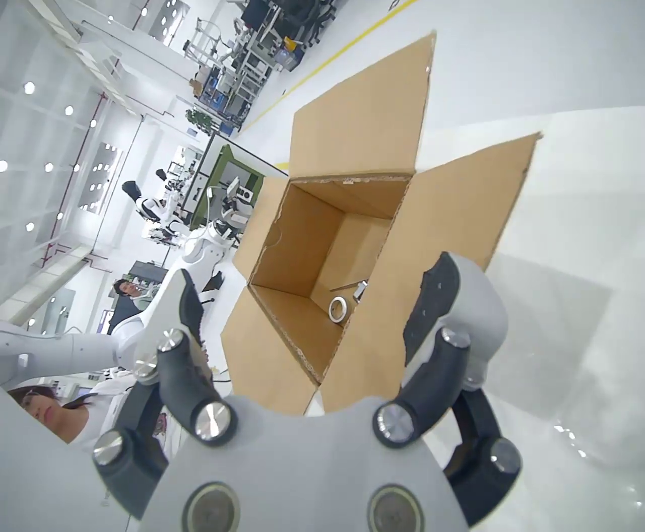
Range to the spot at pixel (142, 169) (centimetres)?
The spot at pixel (142, 169) appears at a camera distance of 575.1 cm.
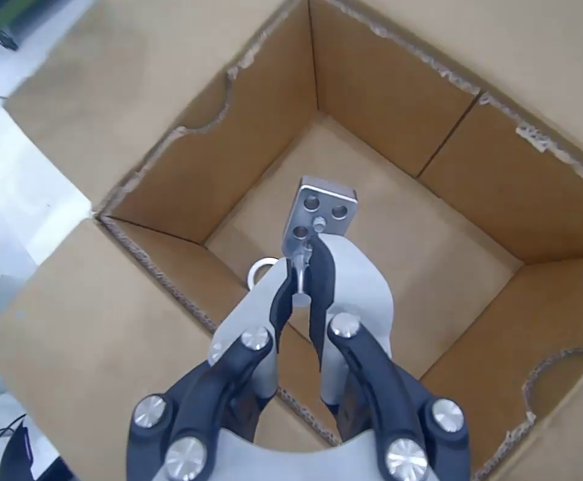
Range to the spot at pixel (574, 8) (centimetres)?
The spot at pixel (574, 8) appears at a camera distance of 15.0 cm.
